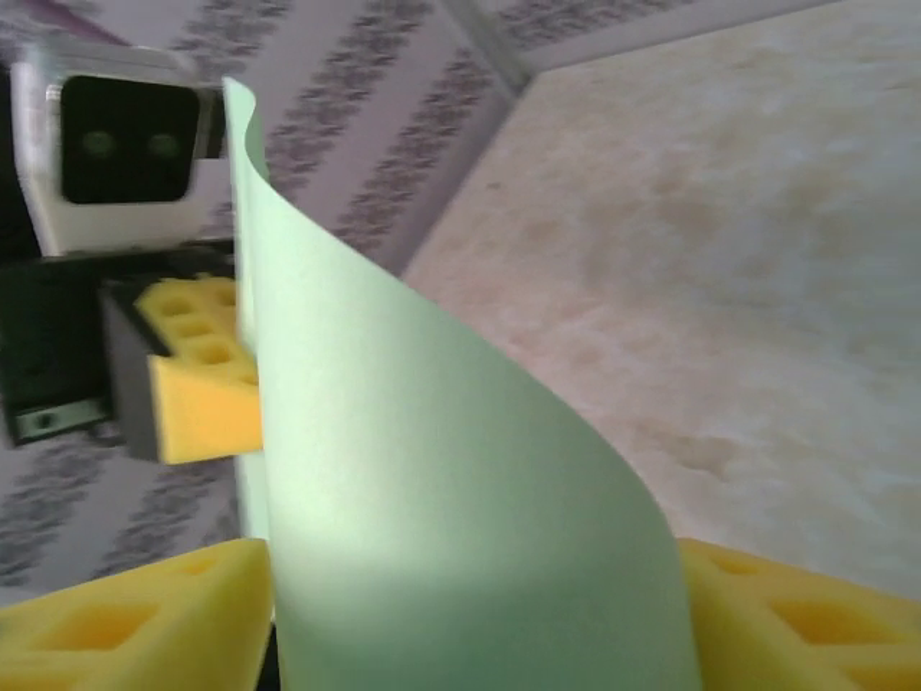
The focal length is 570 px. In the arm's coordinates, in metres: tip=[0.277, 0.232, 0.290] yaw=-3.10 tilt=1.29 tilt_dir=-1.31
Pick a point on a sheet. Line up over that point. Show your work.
Sheet: pixel (433, 504)
Where the gripper would land: (465, 565)
Gap right in the image ≈ 0.016 m, after correcting for the viewing angle (in raw pixels, the point is left of the landing spot)
Gap up in the image ≈ -0.006 m, after correcting for the viewing angle (in raw pixels, the point is above the landing spot)
Image right, in the arm's axes = (cos(yaw), sin(yaw)) = (cos(-3.10), sin(-3.10)) = (-0.999, -0.042)
Image up, in the arm's axes = (-sin(yaw), cos(yaw)) = (0.042, -0.999)
Move = gap right · image right + gap up · image up = 0.016 · (-0.999, -0.042) + (-0.006) · (0.042, -0.999) = (-0.016, 0.005) m
Goal = tip + move = (0.277, 0.232) + (-0.016, 0.005) = (0.261, 0.237) m
Length of the move = √((-0.016)² + 0.005²) = 0.017 m
Lined up before moving (within 0.02 m)? 0.017 < 0.02, so yes
